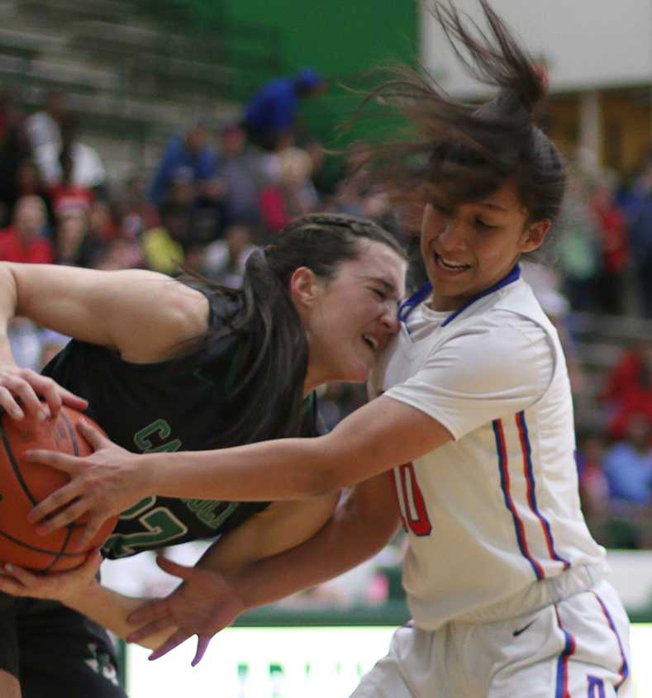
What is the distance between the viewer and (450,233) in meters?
2.91

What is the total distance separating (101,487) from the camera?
2701 millimetres

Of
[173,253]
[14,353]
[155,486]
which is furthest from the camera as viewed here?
[173,253]

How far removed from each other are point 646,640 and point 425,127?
10.0 ft

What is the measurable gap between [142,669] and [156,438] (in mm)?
2293

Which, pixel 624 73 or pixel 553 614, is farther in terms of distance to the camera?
pixel 624 73

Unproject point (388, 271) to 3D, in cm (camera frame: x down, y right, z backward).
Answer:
(-19, 16, -336)

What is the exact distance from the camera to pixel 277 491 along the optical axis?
9.18 feet

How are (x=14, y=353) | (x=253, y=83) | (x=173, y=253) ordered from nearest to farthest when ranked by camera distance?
(x=14, y=353) → (x=173, y=253) → (x=253, y=83)

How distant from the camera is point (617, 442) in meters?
10.7

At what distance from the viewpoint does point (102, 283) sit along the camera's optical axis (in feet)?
10.2

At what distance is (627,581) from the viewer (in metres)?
7.76

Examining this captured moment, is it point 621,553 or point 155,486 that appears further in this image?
point 621,553

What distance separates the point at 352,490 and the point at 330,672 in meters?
1.86

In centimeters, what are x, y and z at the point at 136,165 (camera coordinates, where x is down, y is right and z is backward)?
(-174, -180, -1276)

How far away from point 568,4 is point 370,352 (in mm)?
14000

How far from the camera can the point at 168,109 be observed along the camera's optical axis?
45.0ft

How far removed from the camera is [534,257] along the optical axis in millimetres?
3299

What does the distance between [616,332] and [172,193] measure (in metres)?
5.01

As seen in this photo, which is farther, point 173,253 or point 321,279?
point 173,253

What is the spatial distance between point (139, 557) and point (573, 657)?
4311mm

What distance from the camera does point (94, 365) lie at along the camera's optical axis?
321 centimetres

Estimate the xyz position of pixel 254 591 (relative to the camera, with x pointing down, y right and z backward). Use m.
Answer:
(0.61, -0.18, -3.37)
